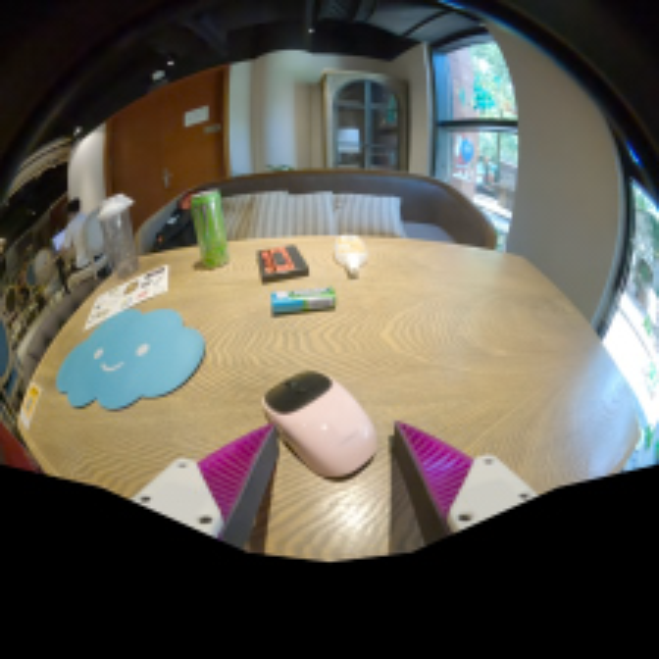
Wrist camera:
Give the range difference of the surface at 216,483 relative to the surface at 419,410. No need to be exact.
Roughly -0.15 m.

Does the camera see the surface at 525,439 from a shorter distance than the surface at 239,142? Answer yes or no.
Yes.

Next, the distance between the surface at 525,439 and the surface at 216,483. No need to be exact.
Roughly 0.28 m.

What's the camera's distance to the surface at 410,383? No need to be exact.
Roughly 0.26 m.

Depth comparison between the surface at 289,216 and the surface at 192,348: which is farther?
The surface at 289,216.

